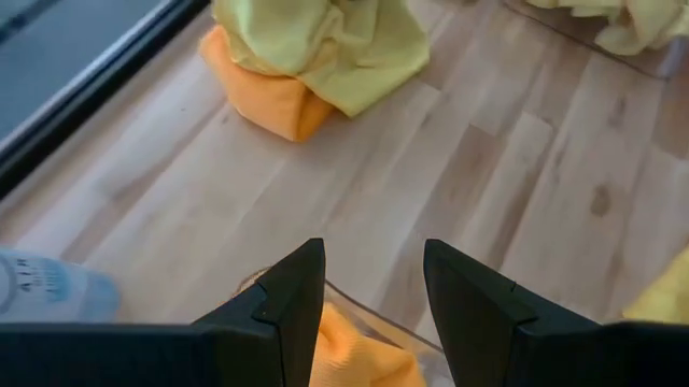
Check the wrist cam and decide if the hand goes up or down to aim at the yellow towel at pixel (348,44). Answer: up
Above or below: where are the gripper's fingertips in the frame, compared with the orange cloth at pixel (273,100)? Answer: below
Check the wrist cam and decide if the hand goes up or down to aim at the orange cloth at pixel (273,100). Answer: up
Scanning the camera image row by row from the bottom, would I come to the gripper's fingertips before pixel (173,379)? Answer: no
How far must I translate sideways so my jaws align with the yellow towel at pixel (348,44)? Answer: left: 1.0 centimetres
